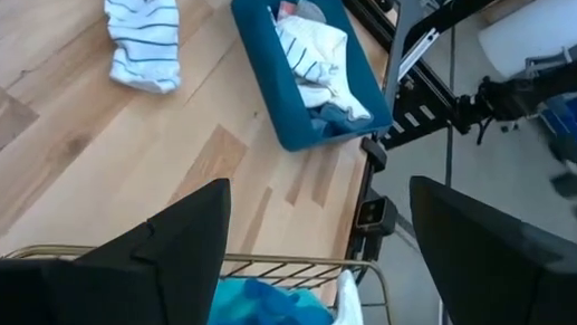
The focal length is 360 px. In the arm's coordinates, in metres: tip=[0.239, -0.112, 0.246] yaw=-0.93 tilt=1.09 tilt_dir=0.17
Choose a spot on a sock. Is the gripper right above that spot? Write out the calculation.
Sock: at (141, 5)
Going straight down, the gripper lands at: (83, 294)
Gap right in the picture ~ -0.030 m (as if seen from straight overhead; perspective puts the point's pixel right of the landing spot)
Gap up in the picture ~ 0.291 m
Picture right, in the arm's axes = (cos(yaw), sin(yaw)) = (cos(-0.93), sin(-0.93)) = (0.598, -0.802)
Picture up, in the arm's axes = (-sin(yaw), cos(yaw)) = (0.802, 0.598)
Move = gap right * picture right + gap up * picture up = -0.030 * (0.598, -0.802) + 0.291 * (0.802, 0.598) = (0.215, 0.198) m
New position = tip + move = (0.239, -0.112) + (0.215, 0.198) = (0.454, 0.086) m
Length of the move = sqrt(0.215**2 + 0.198**2) = 0.292 m
Lined up (within 0.02 m)? 0.292 >= 0.02, so no
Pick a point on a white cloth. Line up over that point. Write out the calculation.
White cloth: at (313, 40)
Going straight down, the gripper lands at: (83, 294)
Gap right in the picture ~ 0.183 m
Gap up in the picture ~ 0.337 m
Picture right, in the arm's axes = (cos(yaw), sin(yaw)) = (cos(-0.93), sin(-0.93)) = (0.598, -0.802)
Picture up, in the arm's axes = (-sin(yaw), cos(yaw)) = (0.802, 0.598)
Move = gap right * picture right + gap up * picture up = 0.183 * (0.598, -0.802) + 0.337 * (0.802, 0.598) = (0.380, 0.055) m
New position = tip + move = (0.239, -0.112) + (0.380, 0.055) = (0.619, -0.057) m
Length of the move = sqrt(0.380**2 + 0.055**2) = 0.384 m
Lined up to begin with (within 0.02 m)? 0.384 >= 0.02, so no
